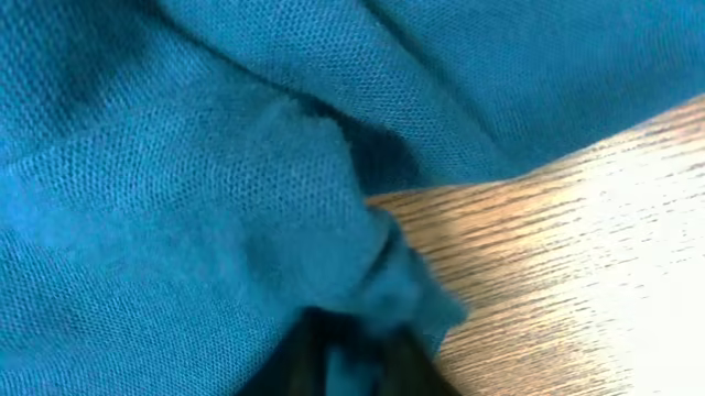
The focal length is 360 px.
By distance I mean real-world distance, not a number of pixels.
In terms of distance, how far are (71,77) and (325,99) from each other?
0.05 m

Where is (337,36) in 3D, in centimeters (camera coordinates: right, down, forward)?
(-0.3, -3.7, 8.1)

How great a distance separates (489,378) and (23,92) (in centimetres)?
14.1

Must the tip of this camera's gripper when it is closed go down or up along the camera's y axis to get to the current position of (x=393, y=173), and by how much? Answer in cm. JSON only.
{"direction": "up", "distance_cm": 4.1}

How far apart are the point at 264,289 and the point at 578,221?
3.86 inches

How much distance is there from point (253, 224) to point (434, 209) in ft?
0.19

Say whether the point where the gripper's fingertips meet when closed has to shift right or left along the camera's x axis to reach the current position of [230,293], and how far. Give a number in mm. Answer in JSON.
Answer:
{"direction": "left", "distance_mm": 32}

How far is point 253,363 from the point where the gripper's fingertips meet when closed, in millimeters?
32

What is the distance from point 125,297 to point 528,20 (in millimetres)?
132

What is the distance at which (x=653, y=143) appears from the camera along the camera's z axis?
0.11 m

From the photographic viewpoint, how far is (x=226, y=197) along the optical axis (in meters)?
0.08

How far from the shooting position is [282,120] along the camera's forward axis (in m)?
0.08

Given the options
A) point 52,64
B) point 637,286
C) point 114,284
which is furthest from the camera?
point 637,286

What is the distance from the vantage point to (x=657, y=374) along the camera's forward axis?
114 mm

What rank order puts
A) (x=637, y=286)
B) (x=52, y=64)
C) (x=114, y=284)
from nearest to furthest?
(x=52, y=64)
(x=114, y=284)
(x=637, y=286)

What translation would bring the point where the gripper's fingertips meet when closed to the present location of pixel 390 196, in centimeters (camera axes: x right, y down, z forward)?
(1.3, -3.4, 1.7)

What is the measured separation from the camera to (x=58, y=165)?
0.238 ft

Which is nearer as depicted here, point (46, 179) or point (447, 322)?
point (46, 179)

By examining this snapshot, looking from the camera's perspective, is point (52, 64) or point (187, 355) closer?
point (52, 64)

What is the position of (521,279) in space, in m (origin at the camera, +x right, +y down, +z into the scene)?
(0.054, 0.026, 0.113)

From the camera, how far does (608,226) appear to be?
0.11 meters

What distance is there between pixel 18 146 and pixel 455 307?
0.376ft

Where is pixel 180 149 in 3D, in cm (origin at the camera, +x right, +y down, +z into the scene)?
(-3.6, -1.0, 7.5)

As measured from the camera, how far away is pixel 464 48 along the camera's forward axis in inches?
3.84

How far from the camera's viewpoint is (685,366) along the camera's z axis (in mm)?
114

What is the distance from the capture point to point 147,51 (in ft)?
0.26

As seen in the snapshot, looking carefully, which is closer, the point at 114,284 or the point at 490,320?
the point at 114,284
